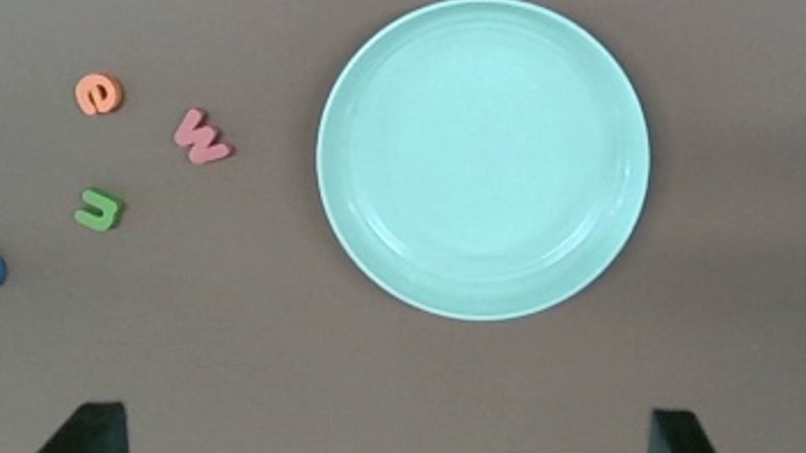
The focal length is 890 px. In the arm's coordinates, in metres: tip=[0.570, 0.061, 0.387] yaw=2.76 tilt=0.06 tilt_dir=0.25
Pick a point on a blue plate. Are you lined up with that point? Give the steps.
Blue plate: pixel (481, 142)
Where the gripper would land: (459, 110)
Error right in the picture ≈ 0.014 m
Error up in the picture ≈ -0.021 m
Picture right, in the arm's axes = (cos(yaw), sin(yaw)) = (cos(2.76), sin(2.76)) = (-0.928, 0.372)
Picture up, in the arm's axes = (-sin(yaw), cos(yaw)) = (-0.372, -0.928)
Move = error right × picture right + error up × picture up = 0.014 × (-0.928, 0.372) + (-0.021) × (-0.372, -0.928) = (-0.005, 0.025) m
Goal = tip + move = (0.570, 0.061) + (-0.005, 0.025) = (0.565, 0.086) m
Length of the move = √((-0.005)² + 0.025²) = 0.025 m
Lined up (within 0.02 m)? 0.025 ≥ 0.02, so no
